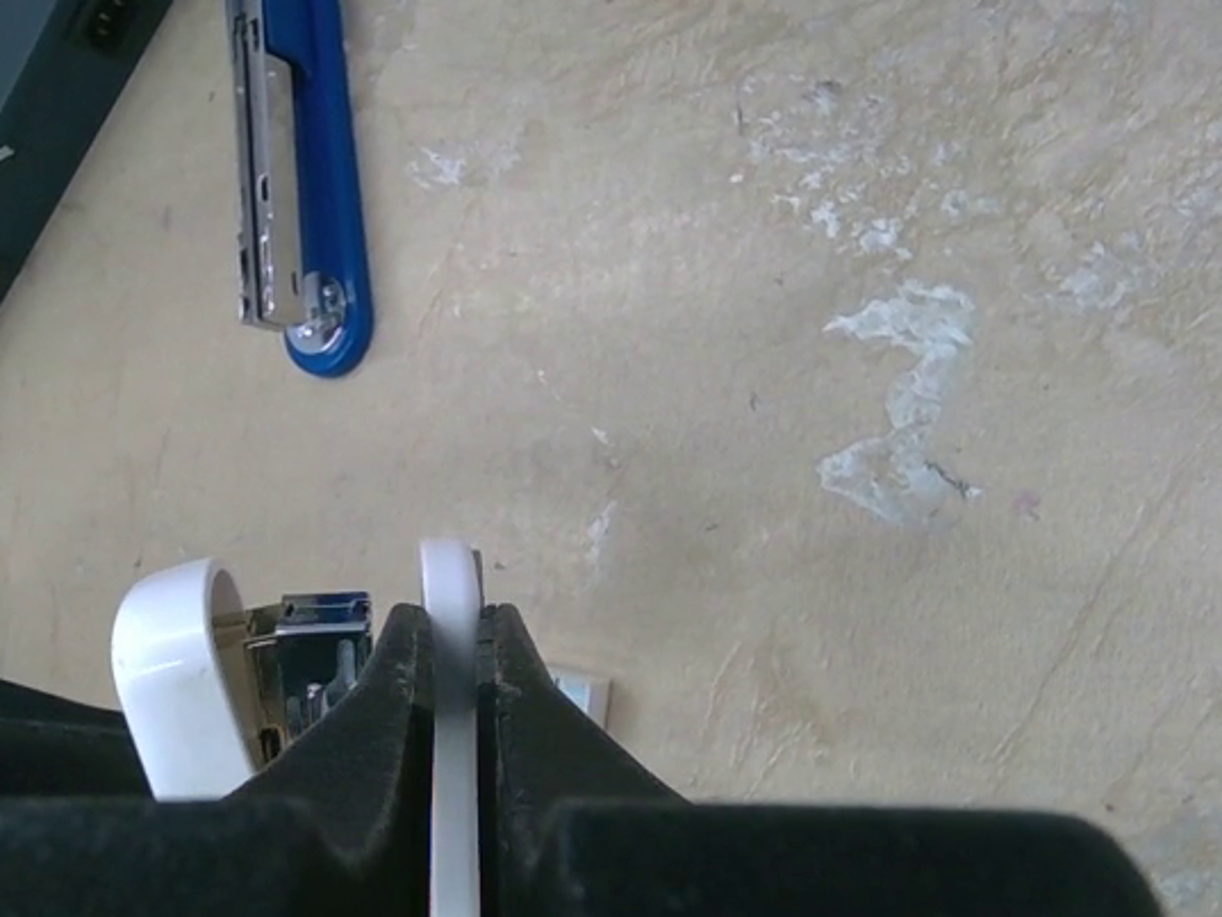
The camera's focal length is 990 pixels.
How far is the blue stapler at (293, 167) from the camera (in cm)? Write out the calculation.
Actual size: about 3.9 cm
Endpoints: (240, 170), (356, 164)
Size in the image = sqrt((356 - 240)^2 + (170 - 164)^2) = 116 px
Depth = focal length * actual size / size in the image = 990 * 3.9 / 116 = 33.3 cm
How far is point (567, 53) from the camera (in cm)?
29.4
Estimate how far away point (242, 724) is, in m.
0.149
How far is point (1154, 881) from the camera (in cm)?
21.0
